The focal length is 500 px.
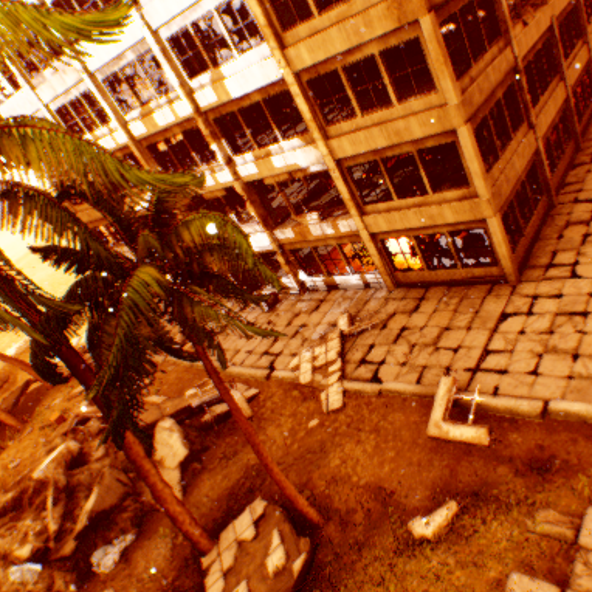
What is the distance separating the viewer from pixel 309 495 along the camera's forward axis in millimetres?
12830

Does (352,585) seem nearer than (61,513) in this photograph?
Yes

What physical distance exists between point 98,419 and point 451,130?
655 inches

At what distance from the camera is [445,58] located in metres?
12.6

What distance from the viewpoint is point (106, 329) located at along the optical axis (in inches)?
321

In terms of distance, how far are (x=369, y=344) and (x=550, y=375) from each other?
254 inches

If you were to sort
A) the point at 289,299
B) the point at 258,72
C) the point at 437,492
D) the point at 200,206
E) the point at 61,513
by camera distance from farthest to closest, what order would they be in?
the point at 200,206 → the point at 289,299 → the point at 258,72 → the point at 61,513 → the point at 437,492

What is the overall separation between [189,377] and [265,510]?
10.0m

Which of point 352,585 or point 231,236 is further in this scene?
point 352,585

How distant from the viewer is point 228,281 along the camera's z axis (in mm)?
9560

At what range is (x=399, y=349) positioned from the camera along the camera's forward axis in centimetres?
1604

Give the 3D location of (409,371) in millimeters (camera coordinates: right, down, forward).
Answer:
(3574, 2320, 15025)

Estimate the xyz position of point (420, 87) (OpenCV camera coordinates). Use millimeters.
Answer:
(4486, -7427, 17105)

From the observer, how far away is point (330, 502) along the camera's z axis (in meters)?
12.3

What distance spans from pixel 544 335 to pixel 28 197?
12521 millimetres

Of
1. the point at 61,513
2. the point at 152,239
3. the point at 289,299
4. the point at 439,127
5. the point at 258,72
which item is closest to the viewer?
the point at 152,239

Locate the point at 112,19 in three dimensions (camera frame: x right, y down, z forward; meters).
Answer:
(-2.54, -3.92, 7.39)

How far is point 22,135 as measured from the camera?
7560 millimetres

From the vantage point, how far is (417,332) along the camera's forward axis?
53.7ft

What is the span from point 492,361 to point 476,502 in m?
4.39

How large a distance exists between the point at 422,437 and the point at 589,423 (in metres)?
4.11

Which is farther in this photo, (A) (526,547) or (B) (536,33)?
(B) (536,33)

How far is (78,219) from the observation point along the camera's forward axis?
323 inches
